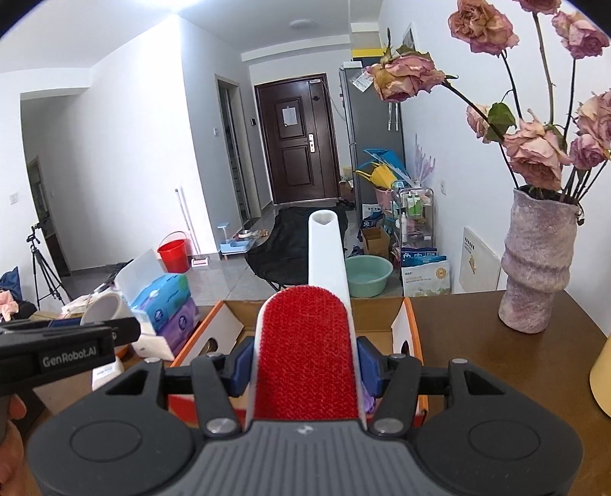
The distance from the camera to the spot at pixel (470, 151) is 107.7 cm.
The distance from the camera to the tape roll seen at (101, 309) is 18.6 cm.
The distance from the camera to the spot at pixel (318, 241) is 20.1 cm.
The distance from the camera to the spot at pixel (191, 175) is 247.6 cm.
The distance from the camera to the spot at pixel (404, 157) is 254.0 cm.
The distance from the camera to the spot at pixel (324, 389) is 10.6 cm.
